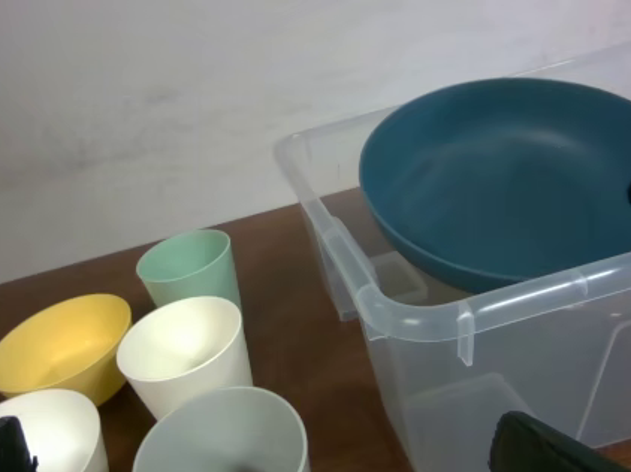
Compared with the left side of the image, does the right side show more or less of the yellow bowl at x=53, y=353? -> Less.
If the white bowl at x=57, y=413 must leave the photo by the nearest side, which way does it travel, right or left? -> Left.
